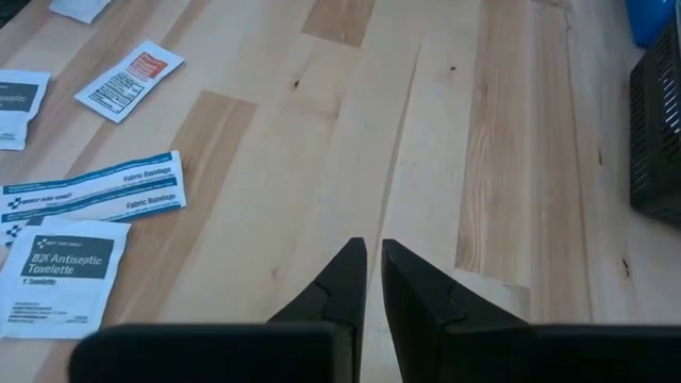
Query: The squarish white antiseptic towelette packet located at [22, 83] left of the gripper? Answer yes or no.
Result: Yes
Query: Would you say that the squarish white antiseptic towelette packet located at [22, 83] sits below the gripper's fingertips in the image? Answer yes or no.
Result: No
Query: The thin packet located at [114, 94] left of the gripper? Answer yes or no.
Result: Yes
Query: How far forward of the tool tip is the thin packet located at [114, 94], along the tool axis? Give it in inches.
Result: ~5.0 inches
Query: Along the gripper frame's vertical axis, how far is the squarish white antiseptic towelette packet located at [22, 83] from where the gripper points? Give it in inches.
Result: Up by 1.8 inches
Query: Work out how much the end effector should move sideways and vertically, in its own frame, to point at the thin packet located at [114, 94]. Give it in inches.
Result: Left by 6.0 inches, then up by 1.5 inches
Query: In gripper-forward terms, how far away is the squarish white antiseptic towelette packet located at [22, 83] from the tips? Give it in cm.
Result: ~12.5 centimetres
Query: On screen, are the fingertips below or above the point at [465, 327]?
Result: Above
